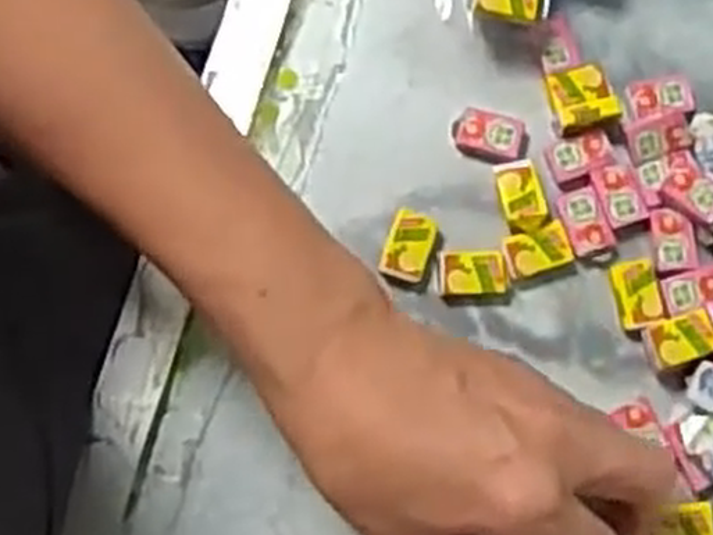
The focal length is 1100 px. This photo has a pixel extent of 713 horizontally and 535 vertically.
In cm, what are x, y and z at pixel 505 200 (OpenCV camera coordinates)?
(6.0, -2.7, 43.5)

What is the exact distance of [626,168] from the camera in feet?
1.439

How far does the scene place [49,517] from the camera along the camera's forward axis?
1.379 ft

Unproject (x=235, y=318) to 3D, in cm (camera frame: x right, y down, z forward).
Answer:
(-3.6, 1.5, 35.2)

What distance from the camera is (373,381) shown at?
1.151ft

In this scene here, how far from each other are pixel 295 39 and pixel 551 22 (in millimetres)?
108

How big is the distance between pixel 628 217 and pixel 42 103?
22.6cm

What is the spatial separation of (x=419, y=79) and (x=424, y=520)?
0.611ft

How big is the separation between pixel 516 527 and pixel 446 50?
202mm

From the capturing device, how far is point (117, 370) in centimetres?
43.4

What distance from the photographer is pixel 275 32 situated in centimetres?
46.5

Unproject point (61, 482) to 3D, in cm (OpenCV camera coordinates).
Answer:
(-10.3, 7.5, 42.3)

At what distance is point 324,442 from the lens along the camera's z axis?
0.350 meters

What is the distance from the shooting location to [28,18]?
0.333 meters

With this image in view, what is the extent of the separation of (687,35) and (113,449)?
28.5 cm

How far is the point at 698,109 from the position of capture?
0.448m

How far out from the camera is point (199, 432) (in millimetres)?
433
